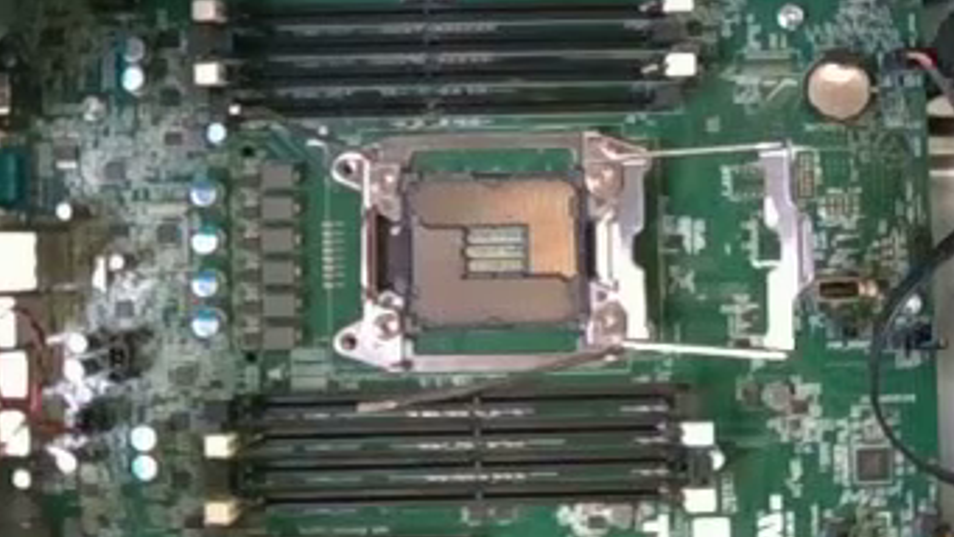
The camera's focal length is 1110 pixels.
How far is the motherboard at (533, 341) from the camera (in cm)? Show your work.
True size ≈ 26.7 cm
Edge pixels: (46, 389), (870, 309)
Apparent size = √((870 − 46)² + (389 − 309)²) = 828 px
Depth = focal length × true size / apparent size = 1110 × 26.7 / 828 = 35.8 cm
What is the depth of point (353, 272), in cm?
35.7
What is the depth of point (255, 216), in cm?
35.7
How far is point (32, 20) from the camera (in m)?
0.360
